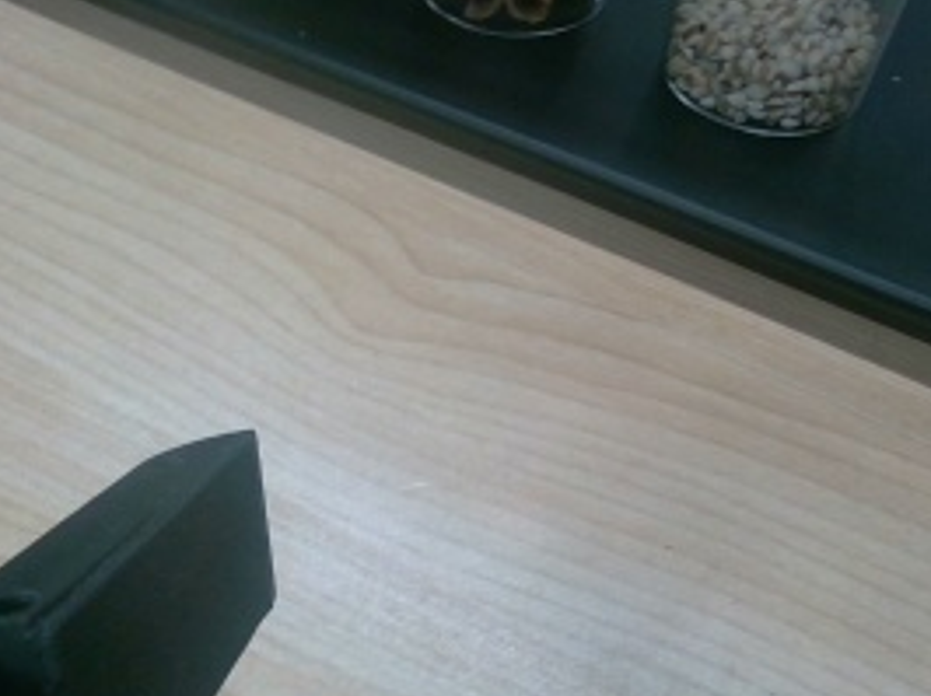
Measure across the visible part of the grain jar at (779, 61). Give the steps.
True span ≈ 5.9 cm
Endpoints: (670, 61), (876, 61)
Span in pixels = 876 - 670 = 206 px
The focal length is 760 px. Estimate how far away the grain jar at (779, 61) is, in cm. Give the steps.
Depth = focal length · true span / span in pixels = 760 · 5.9 / 206 = 21.8 cm
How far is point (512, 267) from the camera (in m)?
0.21
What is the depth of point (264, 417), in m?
0.18
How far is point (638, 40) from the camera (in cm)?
25.0
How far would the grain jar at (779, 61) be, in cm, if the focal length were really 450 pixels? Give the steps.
Depth = focal length · true span / span in pixels = 450 · 5.9 / 206 = 12.9 cm
